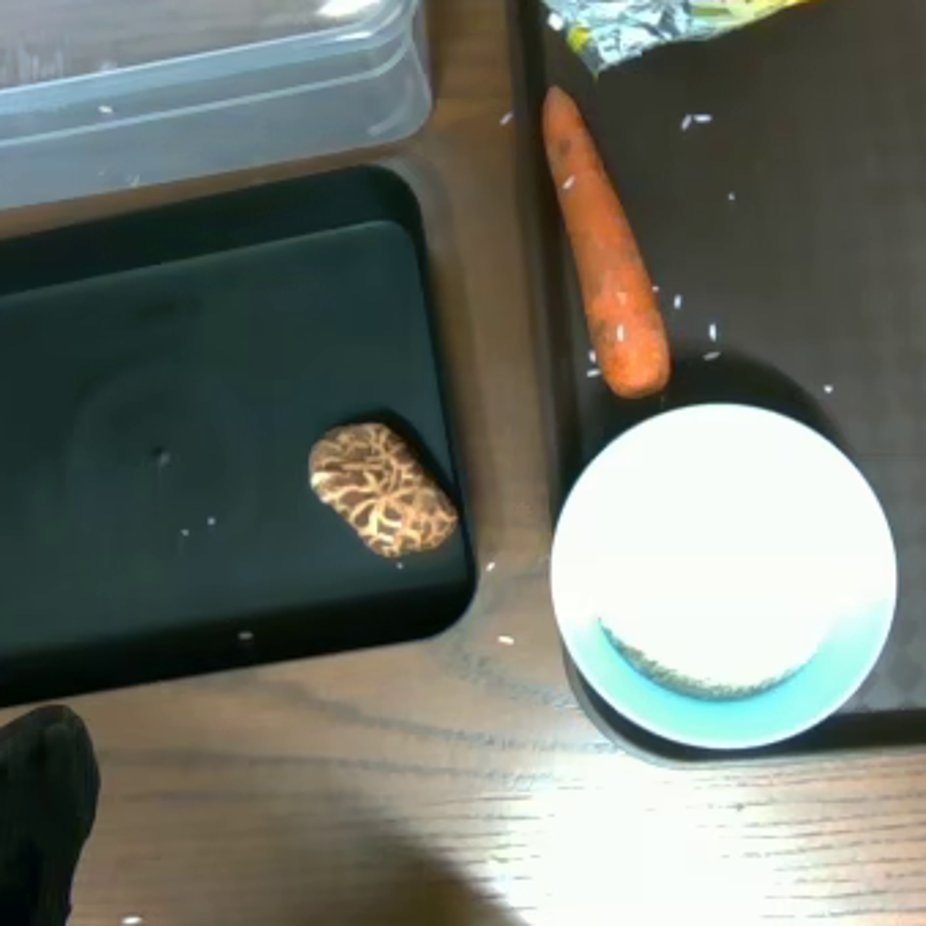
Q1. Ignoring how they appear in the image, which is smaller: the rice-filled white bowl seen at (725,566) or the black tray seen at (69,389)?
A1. rice-filled white bowl

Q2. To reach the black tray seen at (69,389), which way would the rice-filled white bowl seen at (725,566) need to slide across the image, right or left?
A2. left

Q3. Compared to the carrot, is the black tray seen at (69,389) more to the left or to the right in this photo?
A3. left

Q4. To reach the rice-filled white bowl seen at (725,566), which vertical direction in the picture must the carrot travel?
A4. down

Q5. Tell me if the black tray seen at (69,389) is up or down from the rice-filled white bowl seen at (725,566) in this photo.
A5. up

